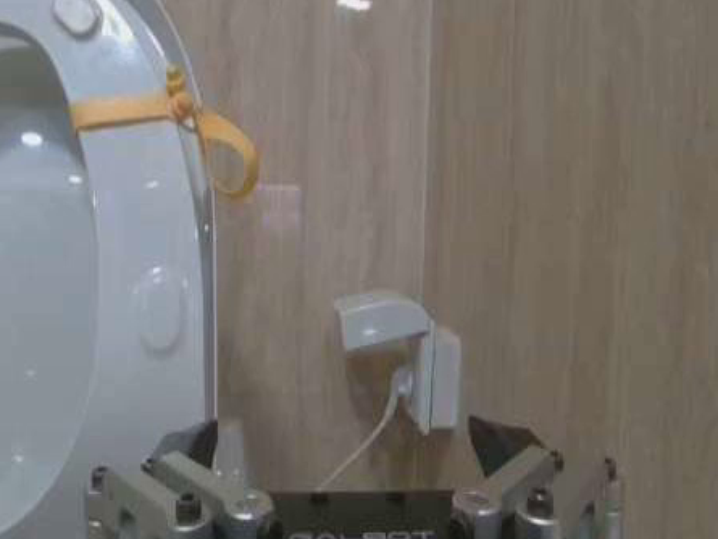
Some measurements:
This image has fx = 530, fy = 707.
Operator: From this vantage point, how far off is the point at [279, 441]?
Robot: 0.74 m, roughly.
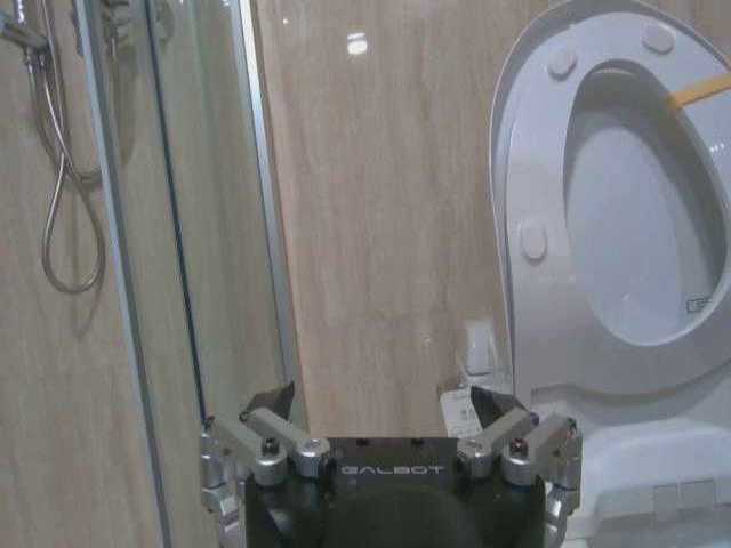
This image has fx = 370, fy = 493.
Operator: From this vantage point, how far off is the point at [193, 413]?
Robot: 0.48 m, roughly.
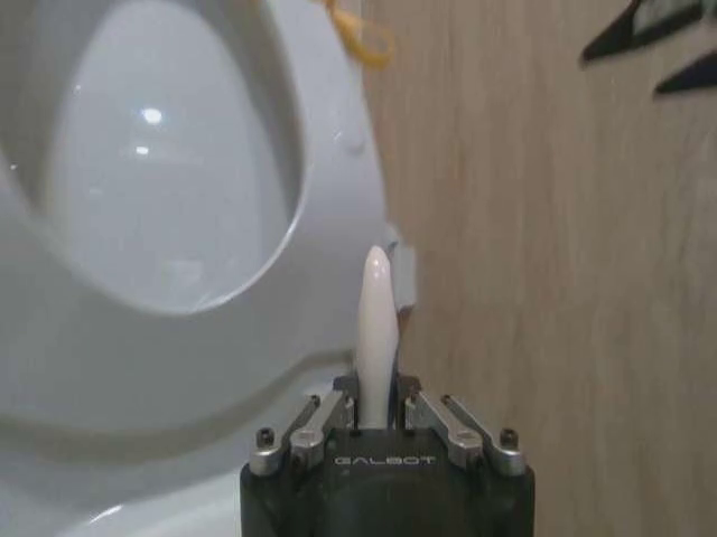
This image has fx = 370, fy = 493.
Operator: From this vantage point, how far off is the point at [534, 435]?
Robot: 0.57 m, roughly.
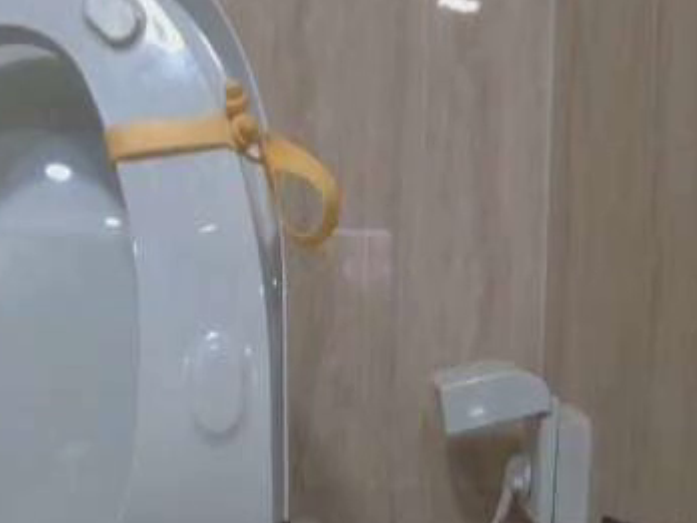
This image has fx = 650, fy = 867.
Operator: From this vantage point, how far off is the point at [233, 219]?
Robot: 0.42 m, roughly.
